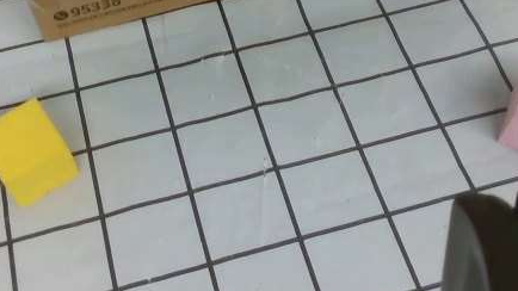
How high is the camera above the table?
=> 37.1 centimeters
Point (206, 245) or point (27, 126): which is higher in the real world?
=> point (27, 126)
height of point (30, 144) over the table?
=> 3.6 centimeters
